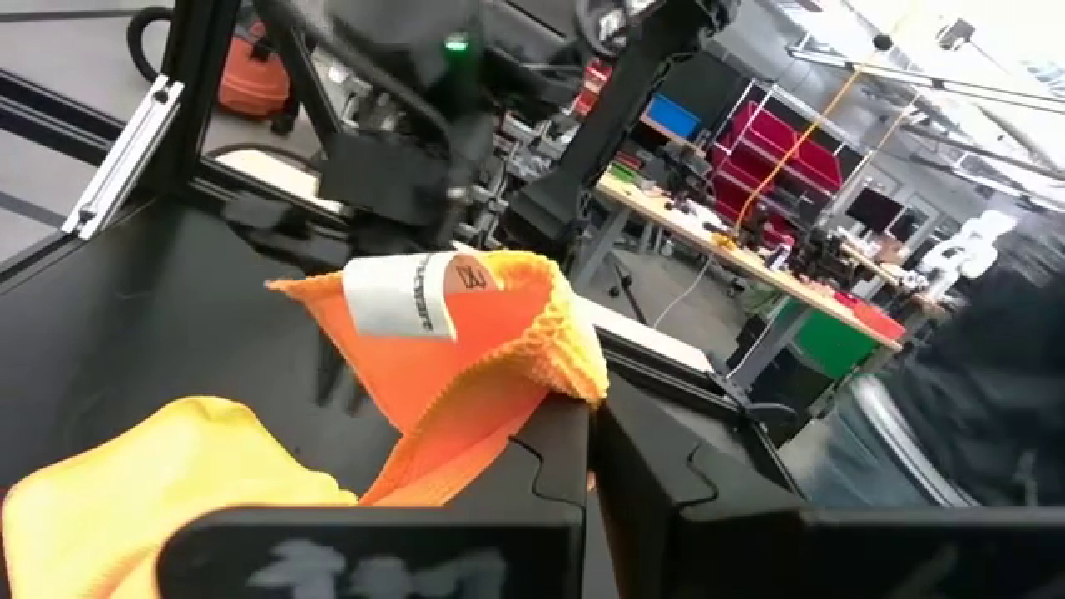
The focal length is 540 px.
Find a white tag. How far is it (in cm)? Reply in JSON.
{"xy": [396, 285], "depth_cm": 11.6}
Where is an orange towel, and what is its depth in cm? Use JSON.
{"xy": [178, 480], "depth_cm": 28.5}
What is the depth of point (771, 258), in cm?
241.7
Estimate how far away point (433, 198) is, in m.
0.272
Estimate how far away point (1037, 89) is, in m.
4.044
